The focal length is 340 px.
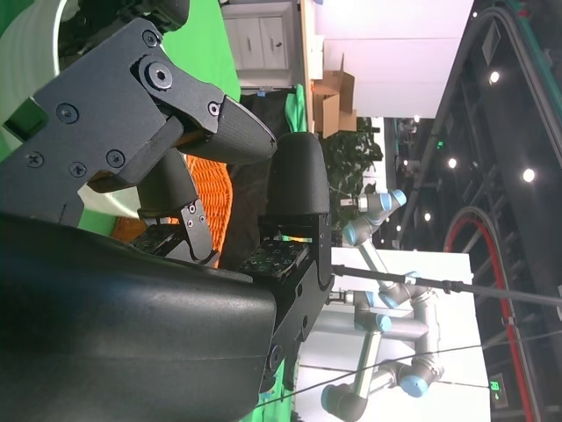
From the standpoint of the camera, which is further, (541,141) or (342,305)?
(541,141)

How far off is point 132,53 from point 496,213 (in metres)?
4.70

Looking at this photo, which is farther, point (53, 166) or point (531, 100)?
point (531, 100)

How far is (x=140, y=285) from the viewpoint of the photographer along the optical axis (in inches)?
2.82

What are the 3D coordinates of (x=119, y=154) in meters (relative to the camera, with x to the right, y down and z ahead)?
(-0.045, -0.015, 0.091)

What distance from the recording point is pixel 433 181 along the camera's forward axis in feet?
18.36

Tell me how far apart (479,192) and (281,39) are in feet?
11.17

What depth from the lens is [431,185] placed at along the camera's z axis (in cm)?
561.5

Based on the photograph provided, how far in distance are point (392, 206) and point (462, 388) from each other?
1008mm

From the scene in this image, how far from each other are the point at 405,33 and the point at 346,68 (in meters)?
0.50

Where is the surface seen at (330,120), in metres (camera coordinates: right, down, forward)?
(0.371, -0.739, 2.782)

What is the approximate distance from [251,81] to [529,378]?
3.69 metres

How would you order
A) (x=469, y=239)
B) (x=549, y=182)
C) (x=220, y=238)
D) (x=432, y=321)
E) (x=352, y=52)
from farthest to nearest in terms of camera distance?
1. (x=469, y=239)
2. (x=549, y=182)
3. (x=352, y=52)
4. (x=432, y=321)
5. (x=220, y=238)

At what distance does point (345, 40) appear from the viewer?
104.21 inches

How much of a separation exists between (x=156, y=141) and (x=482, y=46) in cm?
532.7

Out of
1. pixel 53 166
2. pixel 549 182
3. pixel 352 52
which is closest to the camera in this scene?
pixel 53 166

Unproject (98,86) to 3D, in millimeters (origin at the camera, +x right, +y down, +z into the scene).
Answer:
(-49, -32, 88)

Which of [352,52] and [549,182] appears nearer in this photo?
[352,52]

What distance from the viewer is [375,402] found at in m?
1.66

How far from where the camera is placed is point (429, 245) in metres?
5.52

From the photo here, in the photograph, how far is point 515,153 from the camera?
12.174 ft

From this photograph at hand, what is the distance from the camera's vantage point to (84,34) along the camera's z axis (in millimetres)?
319

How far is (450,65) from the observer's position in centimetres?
270.0
